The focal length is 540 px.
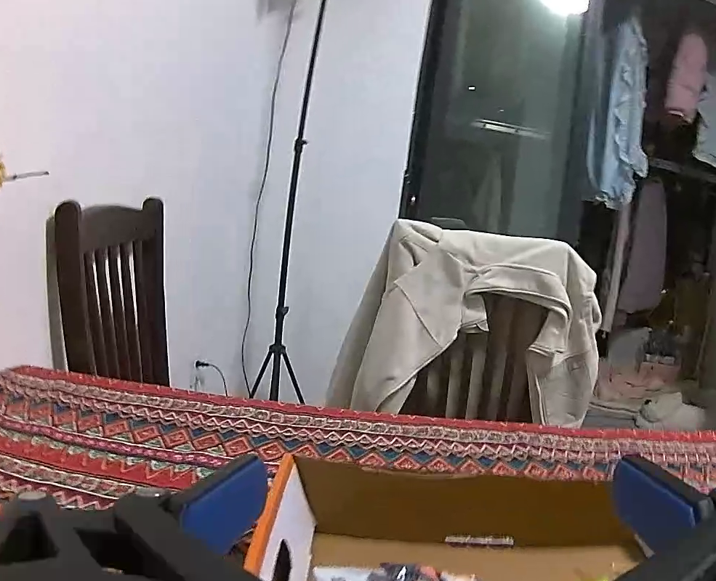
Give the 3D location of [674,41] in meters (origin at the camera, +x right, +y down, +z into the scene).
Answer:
(1.626, -1.387, 2.331)

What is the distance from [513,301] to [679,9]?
7.181 feet

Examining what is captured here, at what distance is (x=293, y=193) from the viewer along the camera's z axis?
1784mm

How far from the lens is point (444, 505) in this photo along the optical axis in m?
0.404

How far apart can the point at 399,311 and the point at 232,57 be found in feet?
2.980

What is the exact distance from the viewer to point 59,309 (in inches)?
31.71

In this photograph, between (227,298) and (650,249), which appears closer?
(227,298)

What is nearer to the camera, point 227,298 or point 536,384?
point 536,384

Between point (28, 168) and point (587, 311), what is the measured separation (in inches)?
45.29

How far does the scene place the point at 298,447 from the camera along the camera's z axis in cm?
56.7

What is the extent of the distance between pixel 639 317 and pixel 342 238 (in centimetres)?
270.4

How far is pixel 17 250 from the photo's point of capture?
671 mm

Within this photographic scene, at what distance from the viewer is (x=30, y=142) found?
2.175 feet

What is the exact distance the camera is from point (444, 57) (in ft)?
6.239

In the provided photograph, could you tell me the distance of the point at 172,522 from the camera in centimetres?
8.4

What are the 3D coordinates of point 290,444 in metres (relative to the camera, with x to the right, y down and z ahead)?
(-0.077, 0.166, 0.576)

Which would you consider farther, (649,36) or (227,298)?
(649,36)

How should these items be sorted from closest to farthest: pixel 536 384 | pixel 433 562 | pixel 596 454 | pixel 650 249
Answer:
pixel 433 562 < pixel 596 454 < pixel 536 384 < pixel 650 249

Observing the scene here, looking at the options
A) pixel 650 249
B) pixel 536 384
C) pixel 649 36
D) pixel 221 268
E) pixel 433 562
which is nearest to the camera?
pixel 433 562

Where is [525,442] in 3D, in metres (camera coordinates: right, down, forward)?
(0.201, 0.186, 0.622)

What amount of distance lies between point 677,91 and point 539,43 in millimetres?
938

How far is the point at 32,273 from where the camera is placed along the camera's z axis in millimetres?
717

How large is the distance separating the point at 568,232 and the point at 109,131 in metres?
1.667
